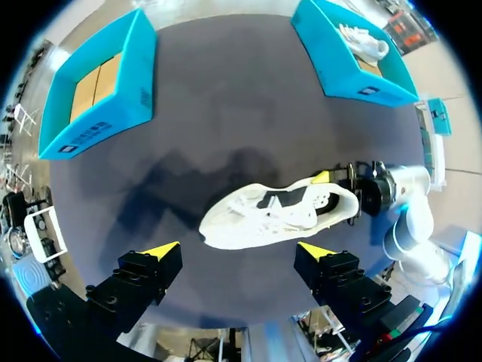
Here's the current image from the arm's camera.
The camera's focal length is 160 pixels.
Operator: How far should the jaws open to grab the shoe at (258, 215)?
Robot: I'd put it at 9.4 centimetres.
